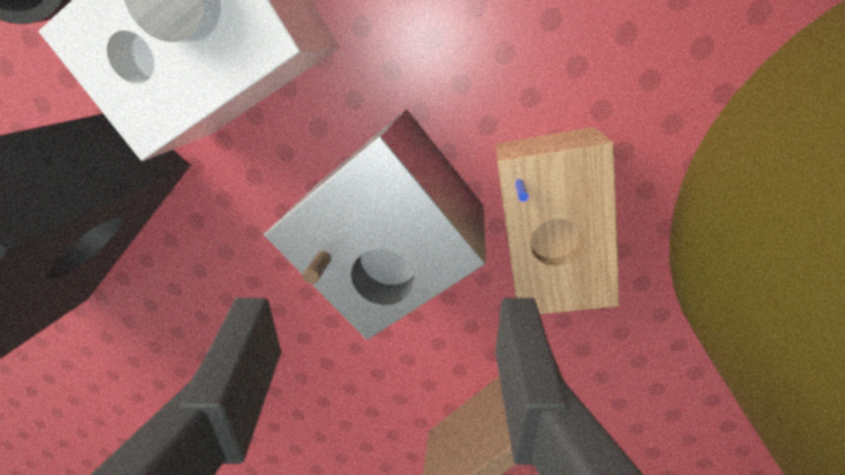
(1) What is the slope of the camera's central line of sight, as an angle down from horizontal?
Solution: 65 degrees
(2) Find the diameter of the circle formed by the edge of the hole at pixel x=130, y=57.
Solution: 2.0 cm
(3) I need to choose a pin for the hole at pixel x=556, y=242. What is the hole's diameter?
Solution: 2.4 cm
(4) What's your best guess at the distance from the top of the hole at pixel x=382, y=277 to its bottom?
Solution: 1.8 cm
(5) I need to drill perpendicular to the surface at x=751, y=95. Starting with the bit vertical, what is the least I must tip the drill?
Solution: 87 degrees
